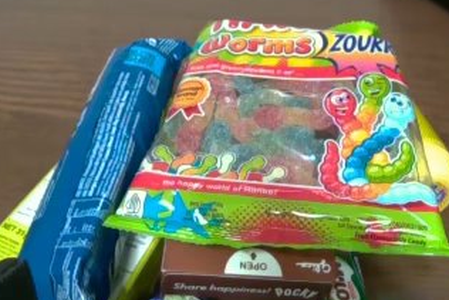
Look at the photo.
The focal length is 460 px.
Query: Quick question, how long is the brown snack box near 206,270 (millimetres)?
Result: 73 millimetres
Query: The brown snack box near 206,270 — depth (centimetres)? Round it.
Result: 19 centimetres
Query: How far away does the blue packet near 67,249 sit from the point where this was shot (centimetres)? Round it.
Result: 18 centimetres
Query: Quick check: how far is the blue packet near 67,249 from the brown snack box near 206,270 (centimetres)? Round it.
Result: 6 centimetres
